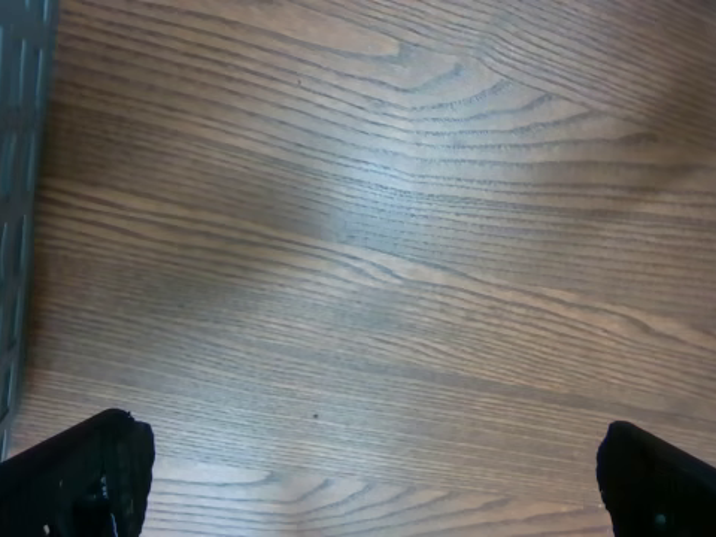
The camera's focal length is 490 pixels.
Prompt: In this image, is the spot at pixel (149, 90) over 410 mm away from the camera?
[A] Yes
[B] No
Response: [B] No

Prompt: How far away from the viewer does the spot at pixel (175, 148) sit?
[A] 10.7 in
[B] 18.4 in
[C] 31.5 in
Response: [A] 10.7 in

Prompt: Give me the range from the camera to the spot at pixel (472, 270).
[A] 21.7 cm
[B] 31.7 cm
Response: [B] 31.7 cm

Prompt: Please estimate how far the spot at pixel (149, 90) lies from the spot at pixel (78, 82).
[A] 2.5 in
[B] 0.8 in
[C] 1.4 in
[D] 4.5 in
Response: [C] 1.4 in

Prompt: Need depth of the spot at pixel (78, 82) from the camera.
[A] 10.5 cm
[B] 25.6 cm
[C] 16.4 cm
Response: [B] 25.6 cm

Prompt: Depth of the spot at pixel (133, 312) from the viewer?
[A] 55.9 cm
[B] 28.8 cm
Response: [B] 28.8 cm

